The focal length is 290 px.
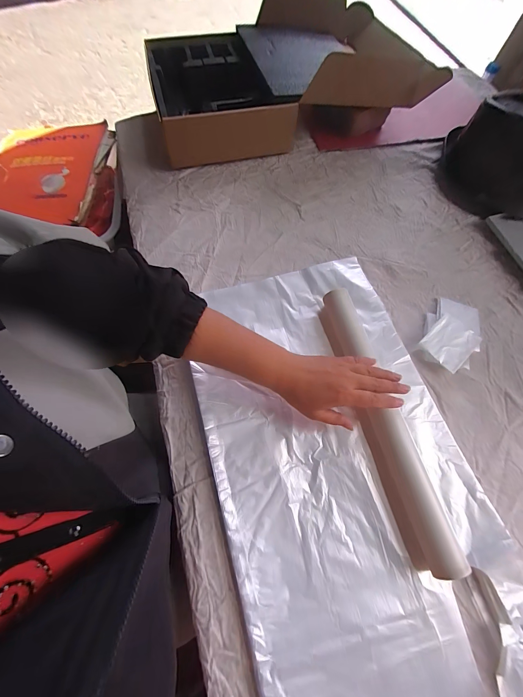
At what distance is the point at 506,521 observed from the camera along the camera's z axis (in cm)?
35.6

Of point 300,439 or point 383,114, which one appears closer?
point 300,439

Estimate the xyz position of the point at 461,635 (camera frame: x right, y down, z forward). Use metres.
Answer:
(0.207, 0.298, 0.304)

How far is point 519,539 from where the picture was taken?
34.9 cm

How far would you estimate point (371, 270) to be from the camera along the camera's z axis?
1.670ft

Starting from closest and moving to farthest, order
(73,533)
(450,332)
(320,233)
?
1. (73,533)
2. (450,332)
3. (320,233)

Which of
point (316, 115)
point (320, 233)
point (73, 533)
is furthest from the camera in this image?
point (316, 115)

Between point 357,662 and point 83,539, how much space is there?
11.67 inches

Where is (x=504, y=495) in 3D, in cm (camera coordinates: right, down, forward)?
(30.6, 18.5, 37.0)

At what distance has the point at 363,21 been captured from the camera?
0.772 m

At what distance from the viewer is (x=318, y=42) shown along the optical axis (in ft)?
2.108

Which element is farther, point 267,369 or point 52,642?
point 267,369

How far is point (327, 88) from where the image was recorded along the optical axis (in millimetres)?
543

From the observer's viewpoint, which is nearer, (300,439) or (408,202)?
(300,439)

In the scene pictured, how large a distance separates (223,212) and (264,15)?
1.929ft

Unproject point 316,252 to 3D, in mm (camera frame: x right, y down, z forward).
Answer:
(98, -170, 521)

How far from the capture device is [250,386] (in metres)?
0.410

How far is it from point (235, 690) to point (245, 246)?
568 millimetres

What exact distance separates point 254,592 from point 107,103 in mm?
2121

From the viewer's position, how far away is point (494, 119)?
1.793ft

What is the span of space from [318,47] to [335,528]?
92.6cm

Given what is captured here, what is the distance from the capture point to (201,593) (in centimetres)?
32.5

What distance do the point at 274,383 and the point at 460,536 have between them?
279 millimetres
